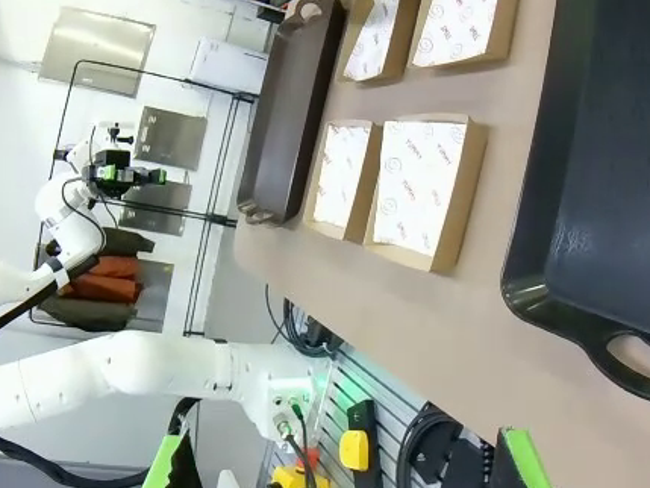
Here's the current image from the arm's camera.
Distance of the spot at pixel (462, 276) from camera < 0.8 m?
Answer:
Yes.
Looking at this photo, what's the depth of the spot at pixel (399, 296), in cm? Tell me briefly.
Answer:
The z-distance from the camera to the spot at pixel (399, 296) is 56.9 cm.
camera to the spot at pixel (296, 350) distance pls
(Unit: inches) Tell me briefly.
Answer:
The depth of the spot at pixel (296, 350) is 40.2 in.
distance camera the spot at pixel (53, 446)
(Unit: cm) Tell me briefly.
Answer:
In camera coordinates, the spot at pixel (53, 446) has a depth of 394.7 cm.
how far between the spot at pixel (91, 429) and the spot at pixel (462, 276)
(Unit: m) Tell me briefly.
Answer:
distance from the spot at pixel (91, 429) to the spot at pixel (462, 276) is roughly 4.383 m
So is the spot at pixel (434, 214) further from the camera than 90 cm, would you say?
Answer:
No.
